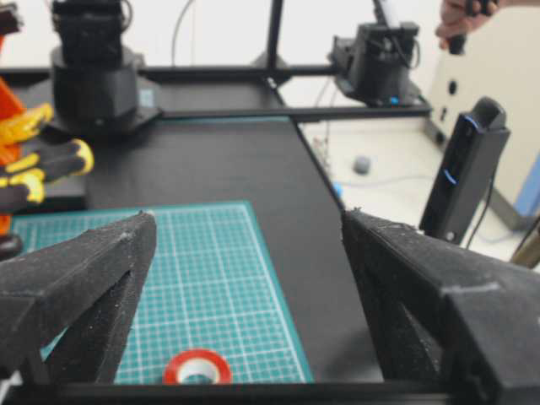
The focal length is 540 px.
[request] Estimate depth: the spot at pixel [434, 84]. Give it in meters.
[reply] The depth is 2.372 m.
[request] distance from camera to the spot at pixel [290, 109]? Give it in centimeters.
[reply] Maybe 92.2 cm.
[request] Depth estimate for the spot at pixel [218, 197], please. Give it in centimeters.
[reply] Its depth is about 72.6 cm.
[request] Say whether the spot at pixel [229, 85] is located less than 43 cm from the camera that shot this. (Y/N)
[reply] N
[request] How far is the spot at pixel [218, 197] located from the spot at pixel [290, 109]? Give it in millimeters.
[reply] Close to 271 mm.
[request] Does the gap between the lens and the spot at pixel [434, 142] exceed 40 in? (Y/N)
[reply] Y
